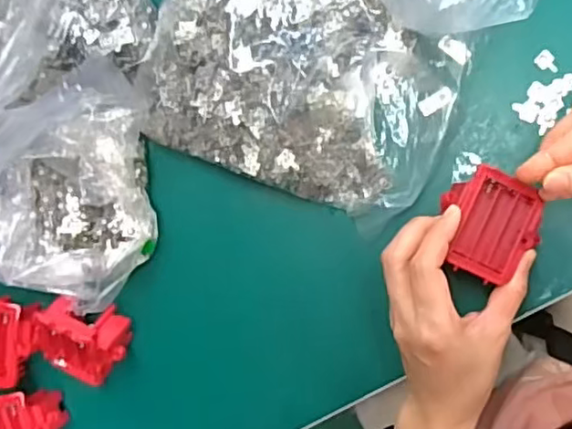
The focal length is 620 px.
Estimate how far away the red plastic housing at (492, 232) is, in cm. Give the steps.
Opposite edges: (492, 167), (492, 286)
Physical size ≈ 7.7 cm
Size in pixels = 286 − 167 = 119 px
Depth = focal length × physical size ÷ size in pixels = 620 × 7.7 ÷ 119 = 40.1 cm
